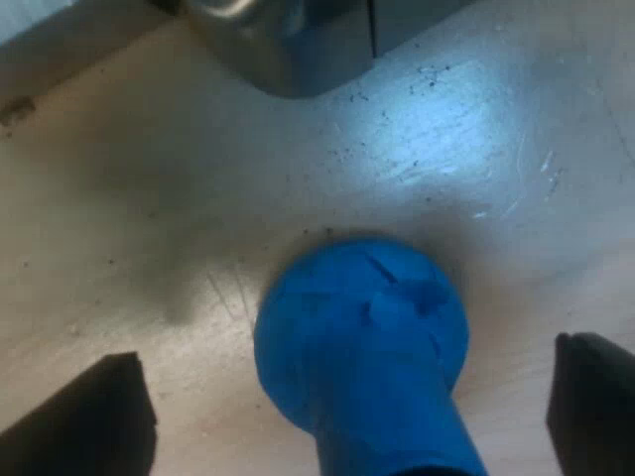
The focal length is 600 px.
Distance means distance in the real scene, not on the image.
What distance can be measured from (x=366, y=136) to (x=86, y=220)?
66mm

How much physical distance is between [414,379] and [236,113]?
0.069 meters

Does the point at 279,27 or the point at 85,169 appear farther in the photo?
the point at 85,169

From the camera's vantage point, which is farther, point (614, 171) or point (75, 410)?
point (614, 171)

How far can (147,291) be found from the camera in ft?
0.467

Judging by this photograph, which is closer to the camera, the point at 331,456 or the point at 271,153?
the point at 331,456

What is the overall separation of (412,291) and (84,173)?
0.076 metres

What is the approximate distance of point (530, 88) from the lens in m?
0.135

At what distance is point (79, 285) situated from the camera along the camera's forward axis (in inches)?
5.54

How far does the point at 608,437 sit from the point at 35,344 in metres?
0.124

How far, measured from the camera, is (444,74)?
133mm

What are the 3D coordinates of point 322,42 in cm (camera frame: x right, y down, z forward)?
(0.0, -3.0, 8.6)

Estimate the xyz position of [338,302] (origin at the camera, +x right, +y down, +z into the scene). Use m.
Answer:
(0.003, 0.010, 0.124)

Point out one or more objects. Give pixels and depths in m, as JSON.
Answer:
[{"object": "espresso machine", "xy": [288, 39], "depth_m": 0.082}, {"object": "tabletop", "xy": [149, 198], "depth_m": 0.136}, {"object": "blue tamper", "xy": [362, 336], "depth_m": 0.116}]

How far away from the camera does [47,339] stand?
144 mm

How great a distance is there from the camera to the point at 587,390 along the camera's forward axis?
98 mm

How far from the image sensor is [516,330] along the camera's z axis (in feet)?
0.501

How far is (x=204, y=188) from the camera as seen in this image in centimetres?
13.6
